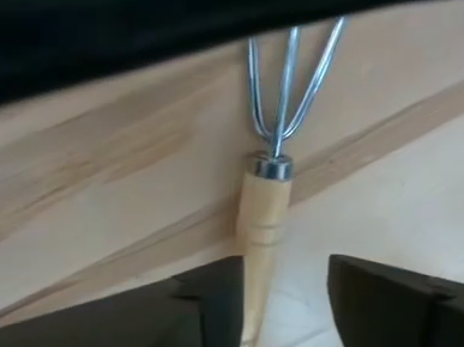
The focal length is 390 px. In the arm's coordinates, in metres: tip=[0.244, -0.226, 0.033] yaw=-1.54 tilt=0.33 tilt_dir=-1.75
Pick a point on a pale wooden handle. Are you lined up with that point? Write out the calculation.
Pale wooden handle: at (265, 195)
Spot straight below the gripper: (245, 215)
Offset right in the image ≈ 0.007 m
Offset up in the image ≈ 0.008 m
Image right, in the arm's axes = (cos(yaw), sin(yaw)) = (cos(-1.54), sin(-1.54)) = (0.031, -1.000)
Image up, in the arm's axes = (-sin(yaw), cos(yaw)) = (1.000, 0.031)
Move = offset right × image right + offset up × image up = 0.007 × (0.031, -1.000) + 0.008 × (1.000, 0.031) = (0.008, -0.007) m
Goal = tip + move = (0.244, -0.226) + (0.008, -0.007) = (0.252, -0.233) m
Length of the move = √(0.008² + (-0.007)²) = 0.011 m
Lined up (within 0.02 m)? 0.011 < 0.02, so yes
